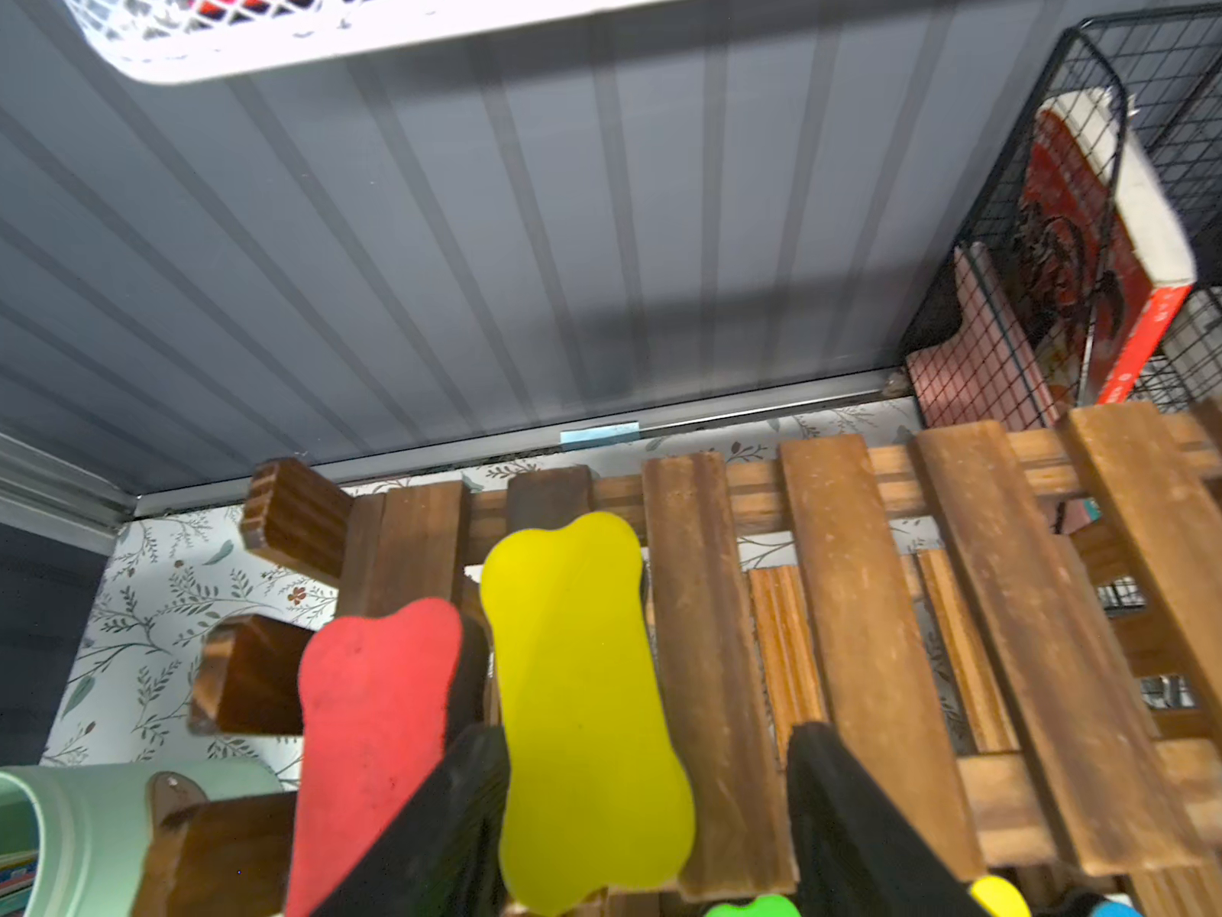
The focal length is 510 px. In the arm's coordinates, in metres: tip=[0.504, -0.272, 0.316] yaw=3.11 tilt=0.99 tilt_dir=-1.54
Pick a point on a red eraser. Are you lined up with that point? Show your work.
Red eraser: at (373, 745)
Going straight down, the gripper lands at: (643, 750)
Gap right in the picture ≈ -0.058 m
Gap up in the picture ≈ 0.002 m
Picture right, in the arm's axes = (cos(yaw), sin(yaw)) = (cos(3.11), sin(3.11)) = (-1.000, 0.032)
Picture up, in the arm's axes = (-sin(yaw), cos(yaw)) = (-0.032, -1.000)
Move = gap right × picture right + gap up × picture up = -0.058 × (-1.000, 0.032) + 0.002 × (-0.032, -1.000) = (0.058, -0.004) m
Target = tip + move = (0.504, -0.272) + (0.058, -0.004) = (0.562, -0.276) m
Length of the move = √(0.058² + (-0.004)²) = 0.058 m
Lined up (within 0.02 m)? 0.058 ≥ 0.02, so no
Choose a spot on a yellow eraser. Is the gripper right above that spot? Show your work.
Yellow eraser: at (581, 699)
Going straight down, the gripper lands at: (643, 750)
Gap right in the picture ≈ -0.012 m
Gap up in the picture ≈ 0.010 m
Picture right, in the arm's axes = (cos(yaw), sin(yaw)) = (cos(3.11), sin(3.11)) = (-1.000, 0.032)
Picture up, in the arm's axes = (-sin(yaw), cos(yaw)) = (-0.032, -1.000)
Move = gap right × picture right + gap up × picture up = -0.012 × (-1.000, 0.032) + 0.010 × (-0.032, -1.000) = (0.012, -0.010) m
Target = tip + move = (0.504, -0.272) + (0.012, -0.010) = (0.516, -0.282) m
Length of the move = √(0.012² + (-0.010)²) = 0.016 m
Lined up (within 0.02 m)? 0.016 < 0.02, so yes
